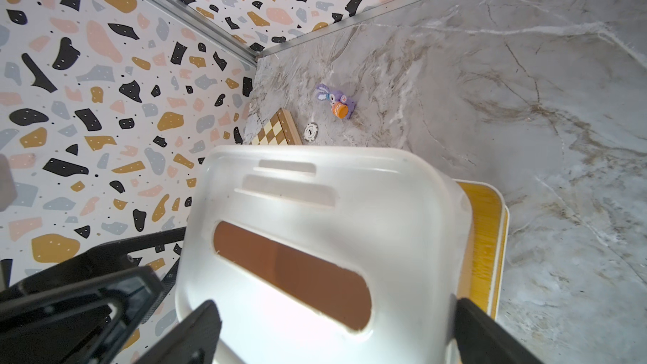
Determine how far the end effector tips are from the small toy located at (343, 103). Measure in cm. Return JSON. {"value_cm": 38.8}
